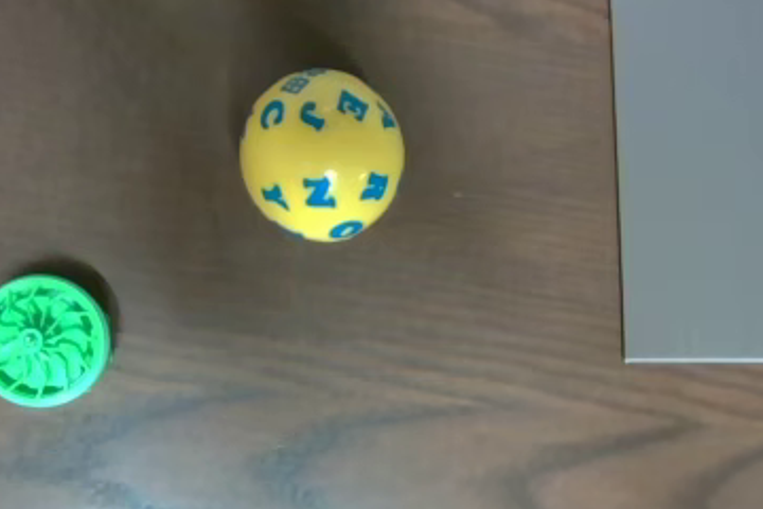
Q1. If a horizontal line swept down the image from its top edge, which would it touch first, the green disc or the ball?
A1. the ball

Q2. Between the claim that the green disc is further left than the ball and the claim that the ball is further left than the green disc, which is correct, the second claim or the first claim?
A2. the first claim

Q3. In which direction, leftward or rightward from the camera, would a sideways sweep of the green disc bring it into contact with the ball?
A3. rightward

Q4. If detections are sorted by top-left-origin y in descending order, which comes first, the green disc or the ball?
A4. the green disc

